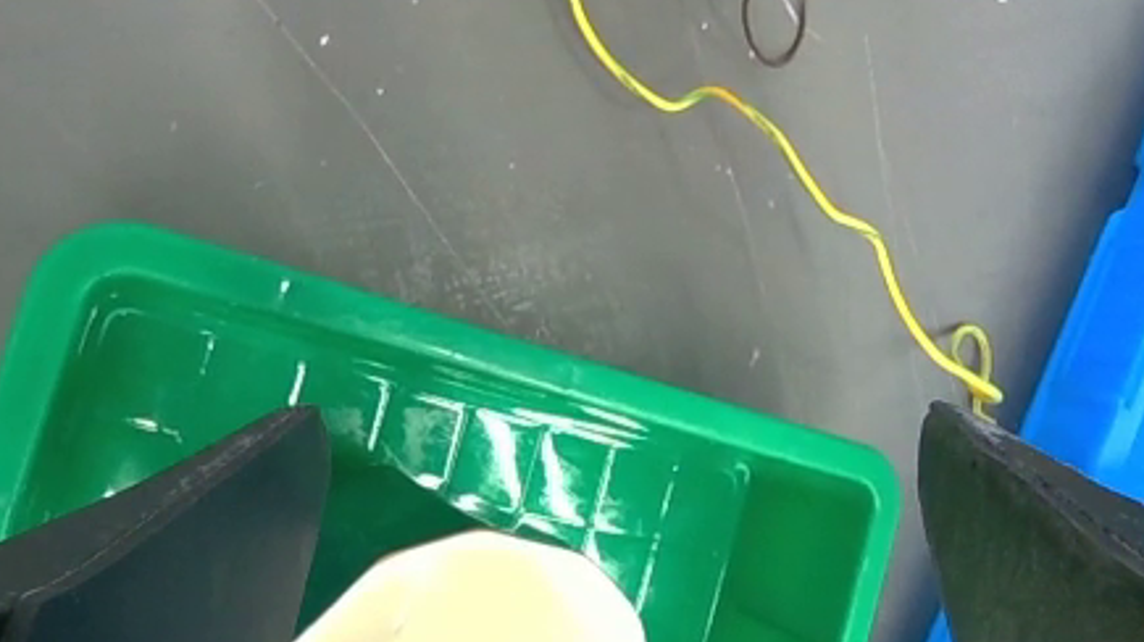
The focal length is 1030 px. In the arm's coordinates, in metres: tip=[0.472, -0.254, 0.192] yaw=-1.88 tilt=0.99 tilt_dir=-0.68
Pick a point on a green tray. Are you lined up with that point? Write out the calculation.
Green tray: pixel (742, 527)
Where the gripper would land if it went straight down: (341, 380)
Offset right in the image ≈ 0.141 m
Offset up in the image ≈ -0.055 m
Image right, in the arm's axes = (cos(yaw), sin(yaw)) = (cos(-1.88), sin(-1.88)) = (-0.304, -0.953)
Image up, in the arm's axes = (-sin(yaw), cos(yaw)) = (0.953, -0.304)
Move = offset right × image right + offset up × image up = 0.141 × (-0.304, -0.953) + (-0.055) × (0.953, -0.304) = (-0.095, -0.118) m
Target = tip + move = (0.472, -0.254) + (-0.095, -0.118) = (0.377, -0.372) m
Length of the move = √((-0.095)² + (-0.118)²) = 0.151 m
Lined up (within 0.02 m)? 0.151 ≥ 0.02, so no
